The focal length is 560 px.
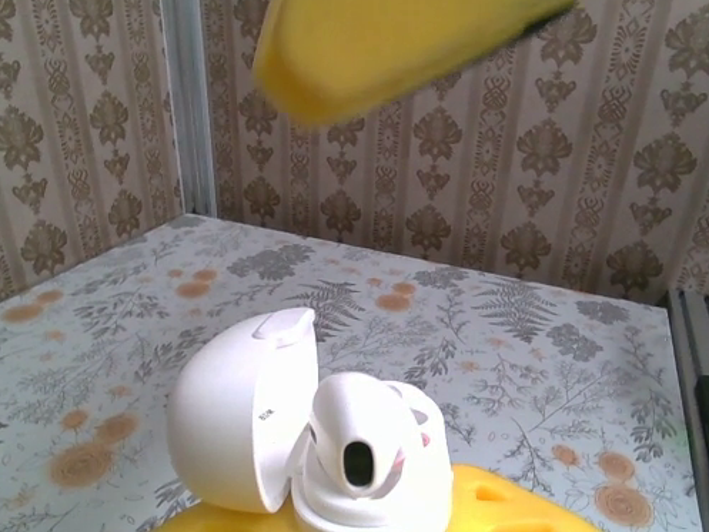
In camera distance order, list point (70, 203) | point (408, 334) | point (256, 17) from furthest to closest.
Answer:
1. point (256, 17)
2. point (70, 203)
3. point (408, 334)

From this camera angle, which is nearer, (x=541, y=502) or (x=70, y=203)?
(x=541, y=502)

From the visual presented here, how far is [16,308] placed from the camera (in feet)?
2.012

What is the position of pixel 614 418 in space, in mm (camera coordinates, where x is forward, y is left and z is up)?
(475, -228, -134)

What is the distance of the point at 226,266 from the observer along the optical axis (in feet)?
2.401

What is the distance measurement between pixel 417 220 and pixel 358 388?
764mm

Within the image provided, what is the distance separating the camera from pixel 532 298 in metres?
0.676

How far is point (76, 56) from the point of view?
2.321 feet

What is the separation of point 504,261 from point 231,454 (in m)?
0.764

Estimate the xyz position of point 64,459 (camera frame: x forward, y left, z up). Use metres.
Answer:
(0.412, 0.219, -0.147)

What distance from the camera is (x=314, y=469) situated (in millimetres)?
67

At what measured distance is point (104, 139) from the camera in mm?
771

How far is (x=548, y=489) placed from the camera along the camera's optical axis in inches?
15.72

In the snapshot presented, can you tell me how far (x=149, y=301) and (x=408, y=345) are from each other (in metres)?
0.301

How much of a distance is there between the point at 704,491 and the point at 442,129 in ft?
1.707

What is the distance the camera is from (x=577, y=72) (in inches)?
26.24

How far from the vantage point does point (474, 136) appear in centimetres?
74.3

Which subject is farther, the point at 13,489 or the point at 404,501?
the point at 13,489

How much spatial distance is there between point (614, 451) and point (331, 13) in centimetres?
45.6

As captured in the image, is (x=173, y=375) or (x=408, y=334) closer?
(x=173, y=375)

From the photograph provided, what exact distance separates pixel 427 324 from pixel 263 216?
42.2cm

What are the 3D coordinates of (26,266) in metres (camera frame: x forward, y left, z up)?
(0.690, 0.407, 0.000)

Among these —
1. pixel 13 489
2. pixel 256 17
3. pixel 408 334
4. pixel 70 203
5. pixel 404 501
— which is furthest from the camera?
pixel 256 17
